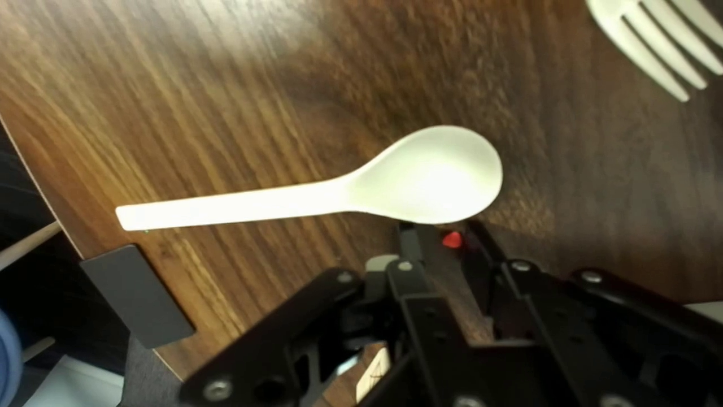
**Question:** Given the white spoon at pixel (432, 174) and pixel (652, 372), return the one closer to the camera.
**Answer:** Pixel (652, 372).

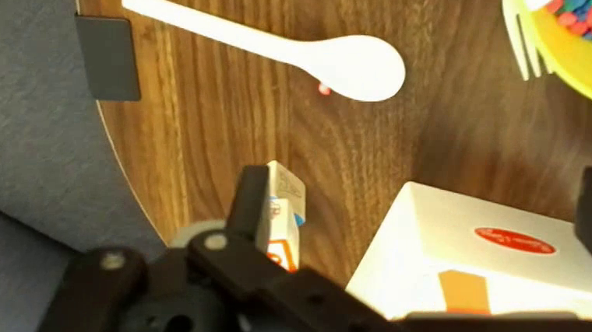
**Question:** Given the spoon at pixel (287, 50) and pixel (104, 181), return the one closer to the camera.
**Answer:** The spoon at pixel (287, 50).

